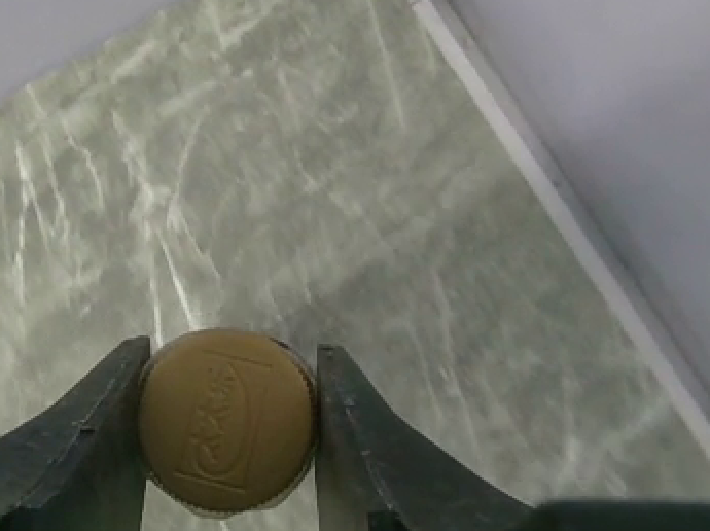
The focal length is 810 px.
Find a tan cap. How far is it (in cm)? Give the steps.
Position in the image: (229, 404)
Edge pixels: (221, 514), (232, 331)
Span in pixels = sqrt((232 - 221)**2 + (514 - 331)**2) = 183 px
Physical span ~ 2.8 cm
Depth = focal length * physical span / span in pixels = 810 * 2.8 / 183 = 12.4 cm
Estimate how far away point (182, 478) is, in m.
0.122
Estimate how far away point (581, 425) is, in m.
0.283
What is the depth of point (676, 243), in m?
0.290
